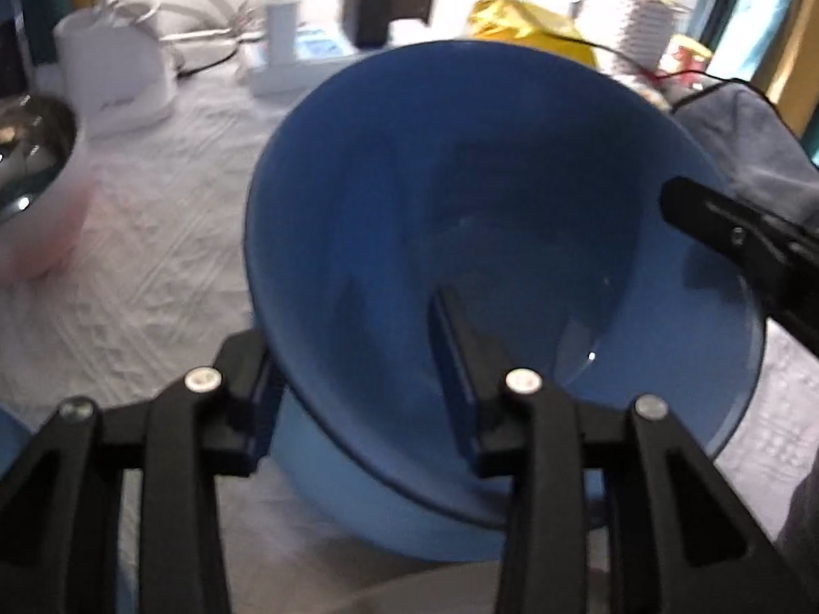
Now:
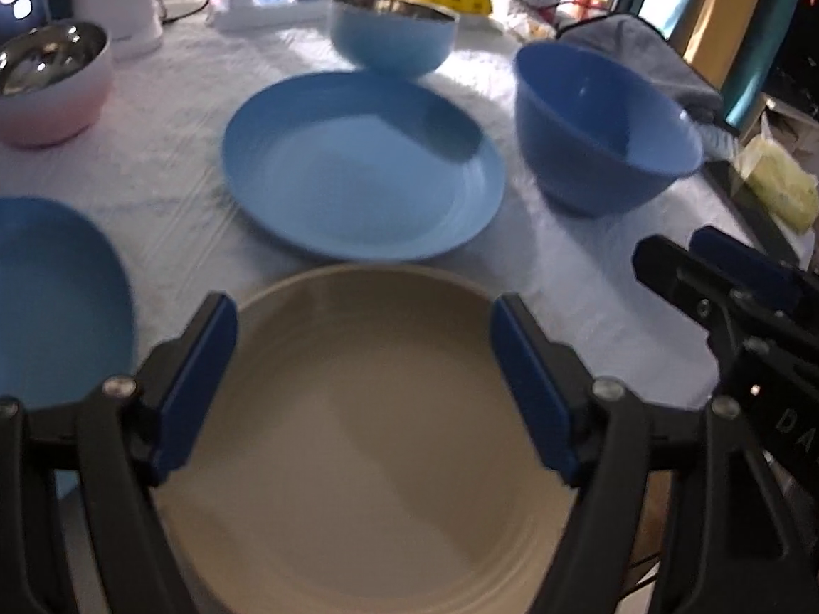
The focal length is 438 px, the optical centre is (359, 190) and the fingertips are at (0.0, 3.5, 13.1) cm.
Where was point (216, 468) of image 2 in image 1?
out of view
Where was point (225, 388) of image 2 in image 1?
out of view
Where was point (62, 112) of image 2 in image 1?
[18, 258]
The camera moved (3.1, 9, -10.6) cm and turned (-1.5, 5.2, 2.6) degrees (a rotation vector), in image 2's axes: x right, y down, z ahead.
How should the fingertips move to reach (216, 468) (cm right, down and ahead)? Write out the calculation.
Same point in image 1: out of view, so can't triangulate
Estimated depth ≈ 15.2 cm
Right of the camera ≈ -6.1 cm
Down from the camera ≈ 11.9 cm
Offset = (right, down, depth) - fingertips = (-6.1, 11.9, 15.2) - (0.0, 3.5, 13.1) = (-6.1, 8.4, 2.1) cm
Would the fingertips close on that exact spot? no
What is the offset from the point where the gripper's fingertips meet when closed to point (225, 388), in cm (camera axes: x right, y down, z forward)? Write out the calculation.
Same point in image 1: out of view, so can't triangulate
Estimated depth ≈ 17.6 cm
Right of the camera ≈ -6.0 cm
Down from the camera ≈ 8.9 cm
Offset = (right, down, depth) - fingertips = (-6.0, 8.9, 17.6) - (0.0, 3.5, 13.1) = (-6.0, 5.4, 4.5) cm
Would the fingertips close on that exact spot? no
